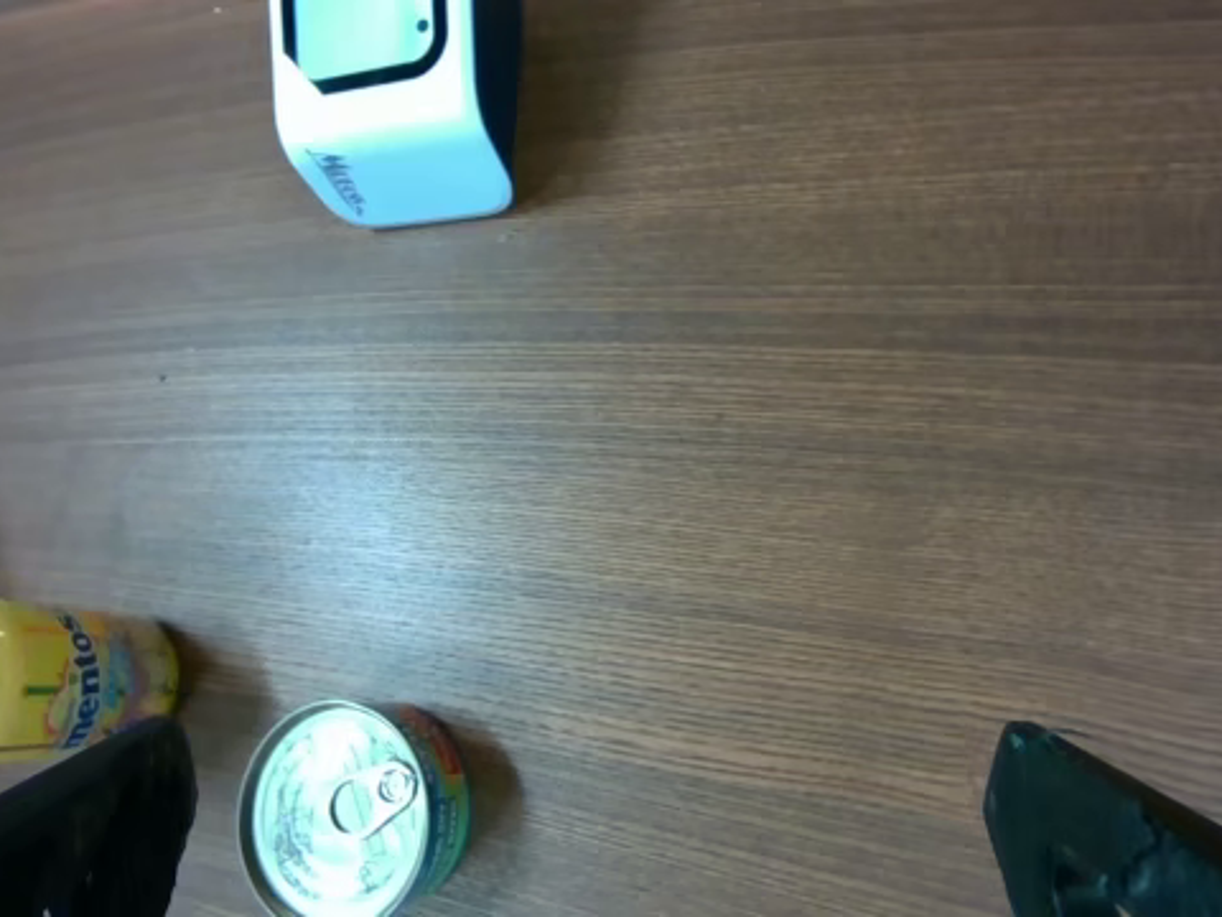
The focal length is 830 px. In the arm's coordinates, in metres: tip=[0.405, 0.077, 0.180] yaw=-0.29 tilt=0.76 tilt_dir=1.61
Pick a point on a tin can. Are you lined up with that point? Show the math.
Tin can: pixel (352, 811)
Spot straight below the gripper: (759, 717)
Error right in the picture ≈ -0.133 m
Error up in the picture ≈ -0.031 m
Picture right, in the arm's axes = (cos(yaw), sin(yaw)) = (cos(-0.29), sin(-0.29)) = (0.958, -0.286)
Picture up, in the arm's axes = (-sin(yaw), cos(yaw)) = (0.286, 0.958)
Move = error right × picture right + error up × picture up = -0.133 × (0.958, -0.286) + (-0.031) × (0.286, 0.958) = (-0.136, 0.008) m
New position = tip + move = (0.405, 0.077) + (-0.136, 0.008) = (0.269, 0.085) m
Length of the move = √((-0.136)² + 0.008²) = 0.136 m
Lined up (within 0.02 m)? 0.136 ≥ 0.02, so no
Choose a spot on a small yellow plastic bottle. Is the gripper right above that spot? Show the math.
Small yellow plastic bottle: pixel (1, 678)
Spot straight below the gripper: (759, 717)
Error right in the picture ≈ -0.241 m
Error up in the picture ≈ 0.010 m
Picture right, in the arm's axes = (cos(yaw), sin(yaw)) = (cos(-0.29), sin(-0.29)) = (0.958, -0.286)
Picture up, in the arm's axes = (-sin(yaw), cos(yaw)) = (0.286, 0.958)
Move = error right × picture right + error up × picture up = -0.241 × (0.958, -0.286) + 0.010 × (0.286, 0.958) = (-0.228, 0.079) m
New position = tip + move = (0.405, 0.077) + (-0.228, 0.079) = (0.177, 0.156) m
Length of the move = √((-0.228)² + 0.079²) = 0.241 m
Lined up (within 0.02 m)? 0.241 ≥ 0.02, so no
